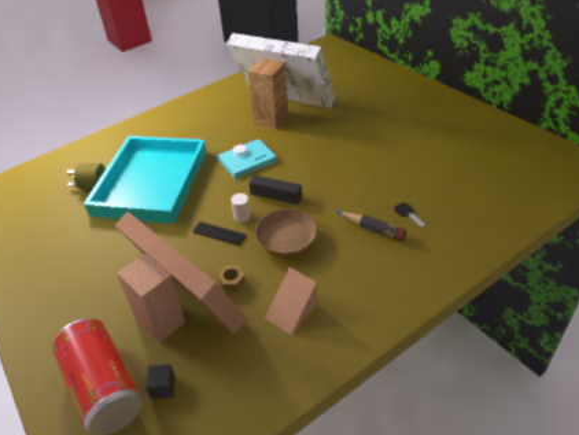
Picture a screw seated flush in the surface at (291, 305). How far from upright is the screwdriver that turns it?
38°
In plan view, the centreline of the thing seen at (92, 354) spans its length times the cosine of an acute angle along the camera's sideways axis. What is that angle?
54°
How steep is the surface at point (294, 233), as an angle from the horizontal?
0°
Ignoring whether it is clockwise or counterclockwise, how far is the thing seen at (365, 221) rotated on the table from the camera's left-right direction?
31°
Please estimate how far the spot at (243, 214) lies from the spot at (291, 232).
80 millimeters
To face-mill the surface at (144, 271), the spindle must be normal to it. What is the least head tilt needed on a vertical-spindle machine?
0°
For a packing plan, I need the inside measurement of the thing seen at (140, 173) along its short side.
138 millimeters
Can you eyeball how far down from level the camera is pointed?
44°
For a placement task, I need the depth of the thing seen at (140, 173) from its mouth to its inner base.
21 millimeters
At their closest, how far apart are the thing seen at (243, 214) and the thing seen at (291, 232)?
29 millimeters
